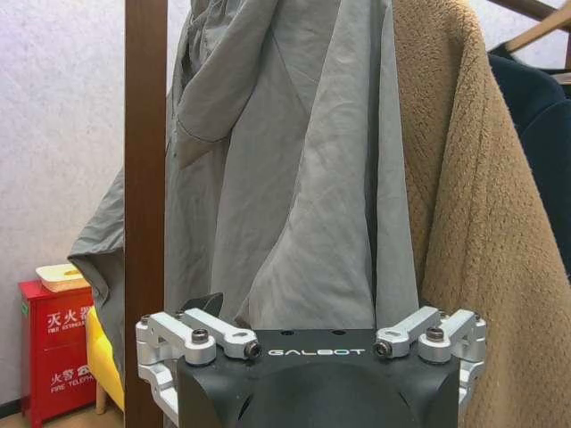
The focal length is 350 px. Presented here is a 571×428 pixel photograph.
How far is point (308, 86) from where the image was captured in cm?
22.6

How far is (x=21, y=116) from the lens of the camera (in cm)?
144.8

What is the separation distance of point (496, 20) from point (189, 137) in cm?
168.3

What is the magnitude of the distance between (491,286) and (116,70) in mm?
1907

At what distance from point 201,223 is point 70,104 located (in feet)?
5.297

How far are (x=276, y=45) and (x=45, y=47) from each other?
1.711 meters

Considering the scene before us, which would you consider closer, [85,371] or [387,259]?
[387,259]

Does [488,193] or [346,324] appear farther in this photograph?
[488,193]

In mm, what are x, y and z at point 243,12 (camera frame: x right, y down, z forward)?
(-31, -143, 243)

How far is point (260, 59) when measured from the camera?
10.17 inches

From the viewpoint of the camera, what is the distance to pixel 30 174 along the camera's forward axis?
149.1 cm

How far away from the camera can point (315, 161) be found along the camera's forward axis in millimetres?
165

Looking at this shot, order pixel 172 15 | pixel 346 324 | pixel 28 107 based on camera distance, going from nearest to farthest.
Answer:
pixel 346 324 → pixel 28 107 → pixel 172 15

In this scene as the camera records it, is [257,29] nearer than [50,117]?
Yes

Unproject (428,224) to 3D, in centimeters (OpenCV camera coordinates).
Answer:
(8.7, 0.3, 21.4)

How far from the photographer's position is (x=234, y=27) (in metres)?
0.246

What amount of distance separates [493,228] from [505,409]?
95mm

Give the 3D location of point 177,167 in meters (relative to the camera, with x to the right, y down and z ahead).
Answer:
(-0.103, -0.049, 0.332)

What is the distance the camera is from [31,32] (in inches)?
56.84

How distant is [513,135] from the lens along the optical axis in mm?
206

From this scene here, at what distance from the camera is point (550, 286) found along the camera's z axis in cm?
19.2

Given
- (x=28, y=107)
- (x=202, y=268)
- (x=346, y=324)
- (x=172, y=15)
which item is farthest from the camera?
(x=172, y=15)

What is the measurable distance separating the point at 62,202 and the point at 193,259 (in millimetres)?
1562
